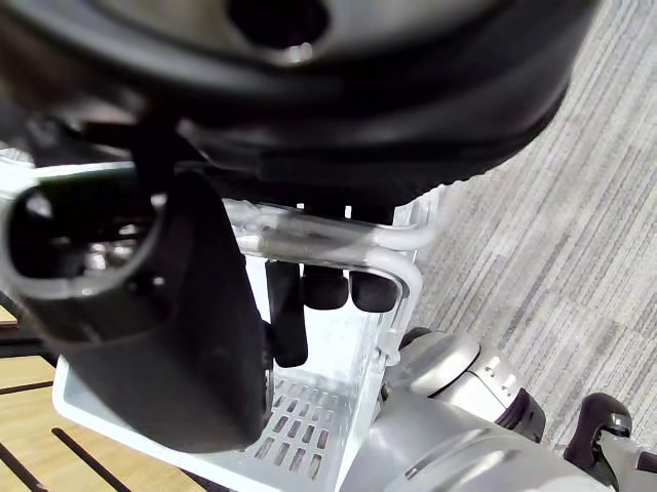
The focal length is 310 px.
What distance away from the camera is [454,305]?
2.228 ft

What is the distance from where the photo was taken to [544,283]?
0.654 m

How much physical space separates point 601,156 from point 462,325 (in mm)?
445

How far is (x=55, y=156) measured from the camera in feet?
0.160

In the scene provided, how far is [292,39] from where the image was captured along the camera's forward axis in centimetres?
3.9

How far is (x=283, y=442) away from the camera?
266mm

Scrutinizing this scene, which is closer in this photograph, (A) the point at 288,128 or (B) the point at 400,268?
(A) the point at 288,128

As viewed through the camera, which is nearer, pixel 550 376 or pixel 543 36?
pixel 543 36

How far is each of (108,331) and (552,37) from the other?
0.076 m

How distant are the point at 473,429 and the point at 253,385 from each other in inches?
6.60

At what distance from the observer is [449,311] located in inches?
26.81

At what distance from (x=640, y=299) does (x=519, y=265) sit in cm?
25.0

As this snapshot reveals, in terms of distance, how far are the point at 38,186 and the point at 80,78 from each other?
0.062ft

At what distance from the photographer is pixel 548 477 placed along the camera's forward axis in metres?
0.152

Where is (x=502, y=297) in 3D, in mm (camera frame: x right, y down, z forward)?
(359, 102, 665)

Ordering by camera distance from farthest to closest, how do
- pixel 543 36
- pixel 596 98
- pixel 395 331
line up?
pixel 596 98 → pixel 395 331 → pixel 543 36

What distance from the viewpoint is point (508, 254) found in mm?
659

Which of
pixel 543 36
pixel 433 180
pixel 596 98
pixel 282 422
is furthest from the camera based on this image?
pixel 596 98

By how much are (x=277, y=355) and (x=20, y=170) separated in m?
0.139

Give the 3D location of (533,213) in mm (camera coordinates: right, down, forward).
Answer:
(414, -77, 649)

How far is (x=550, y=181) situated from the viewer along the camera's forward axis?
641 mm

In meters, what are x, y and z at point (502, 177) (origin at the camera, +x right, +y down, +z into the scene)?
(0.352, -0.152, 0.652)

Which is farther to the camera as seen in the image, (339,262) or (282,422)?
(282,422)
